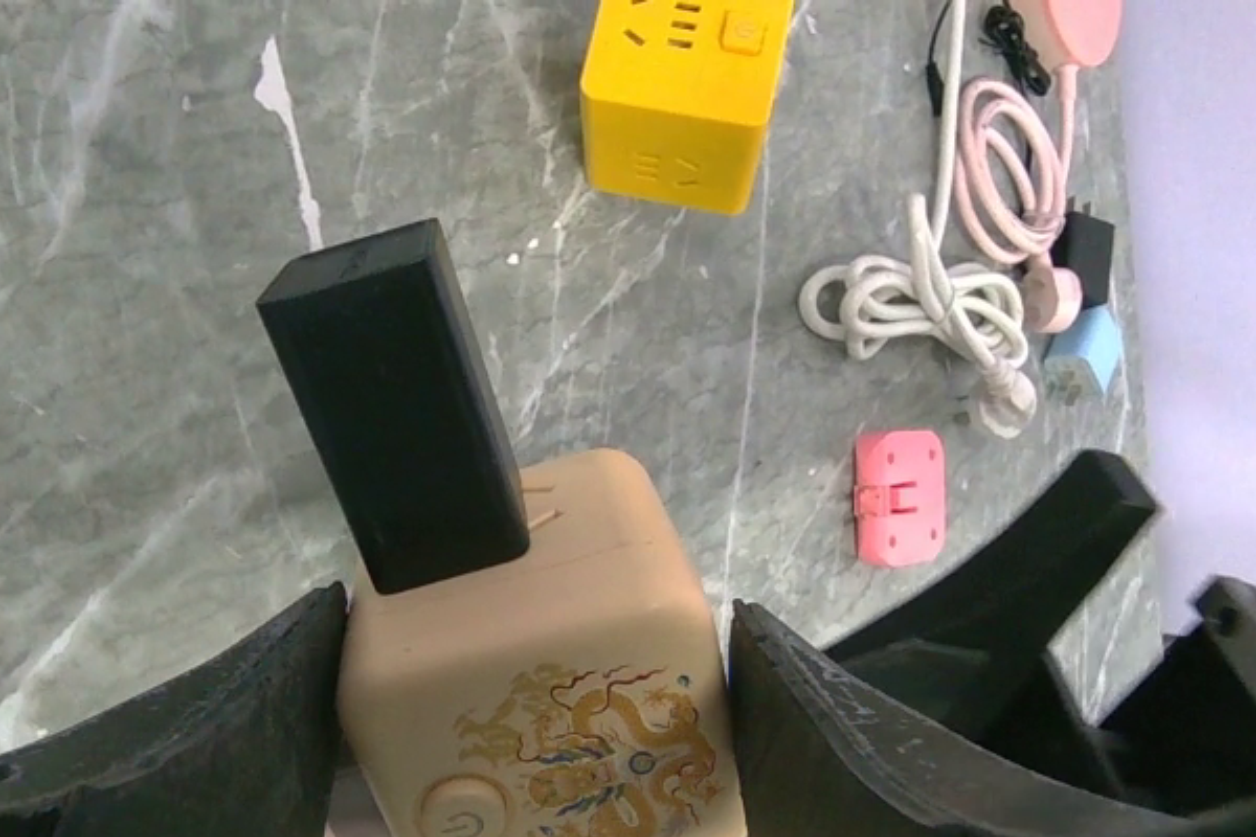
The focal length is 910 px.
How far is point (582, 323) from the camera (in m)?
0.33
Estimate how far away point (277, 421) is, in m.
0.27
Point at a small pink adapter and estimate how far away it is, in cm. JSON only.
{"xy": [901, 496], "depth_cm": 43.2}
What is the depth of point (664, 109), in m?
0.27
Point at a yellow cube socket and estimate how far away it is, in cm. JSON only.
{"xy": [685, 95], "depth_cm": 27.3}
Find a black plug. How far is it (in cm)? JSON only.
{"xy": [1085, 254], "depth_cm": 52.6}
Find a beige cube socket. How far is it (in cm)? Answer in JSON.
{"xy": [539, 691], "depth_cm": 12.7}
